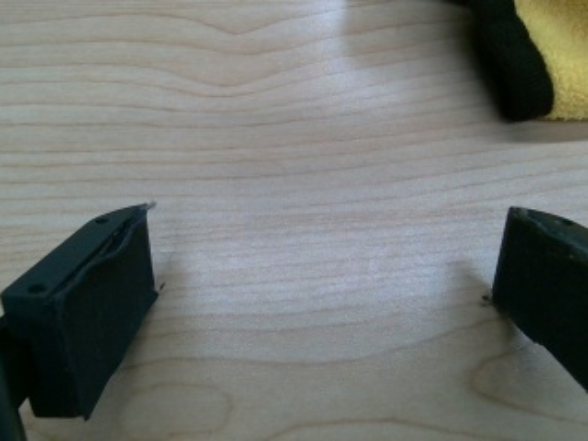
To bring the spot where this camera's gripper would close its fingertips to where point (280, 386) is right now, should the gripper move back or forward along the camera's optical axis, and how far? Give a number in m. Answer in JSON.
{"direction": "back", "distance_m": 0.022}

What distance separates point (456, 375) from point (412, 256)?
3.0cm

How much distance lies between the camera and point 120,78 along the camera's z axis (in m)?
0.130

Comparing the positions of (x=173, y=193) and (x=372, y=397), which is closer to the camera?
(x=372, y=397)

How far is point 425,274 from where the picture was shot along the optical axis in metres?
0.102

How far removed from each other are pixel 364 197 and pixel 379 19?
0.241 feet

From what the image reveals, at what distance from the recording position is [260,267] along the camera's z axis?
0.102m

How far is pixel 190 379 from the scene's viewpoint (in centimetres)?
9.1

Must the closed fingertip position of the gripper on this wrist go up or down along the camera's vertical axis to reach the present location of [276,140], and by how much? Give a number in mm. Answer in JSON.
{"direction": "up", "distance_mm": 26}

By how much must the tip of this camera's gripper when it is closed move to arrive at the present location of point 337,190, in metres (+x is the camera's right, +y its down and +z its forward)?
(0.005, -0.011, 0.001)

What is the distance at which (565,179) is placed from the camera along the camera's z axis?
0.378ft

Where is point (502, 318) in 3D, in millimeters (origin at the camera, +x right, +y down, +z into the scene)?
(50, 24, 97)

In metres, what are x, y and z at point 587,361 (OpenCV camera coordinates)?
(0.049, 0.023, 0.067)

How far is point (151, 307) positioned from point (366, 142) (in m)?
0.076

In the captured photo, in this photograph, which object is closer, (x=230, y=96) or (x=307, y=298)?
(x=307, y=298)

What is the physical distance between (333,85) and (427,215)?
5.2 centimetres

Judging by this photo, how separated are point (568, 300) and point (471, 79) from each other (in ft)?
0.282

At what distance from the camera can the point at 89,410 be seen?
6.4 centimetres

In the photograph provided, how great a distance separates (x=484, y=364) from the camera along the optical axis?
0.093 meters

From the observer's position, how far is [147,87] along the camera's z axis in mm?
128

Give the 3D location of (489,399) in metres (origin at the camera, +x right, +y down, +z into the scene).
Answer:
(0.044, 0.040, 0.089)

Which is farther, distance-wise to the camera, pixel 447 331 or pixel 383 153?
pixel 383 153

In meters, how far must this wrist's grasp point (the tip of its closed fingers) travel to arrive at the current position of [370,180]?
0.020

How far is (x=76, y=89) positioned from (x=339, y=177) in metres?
0.090

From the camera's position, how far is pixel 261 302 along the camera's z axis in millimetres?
99
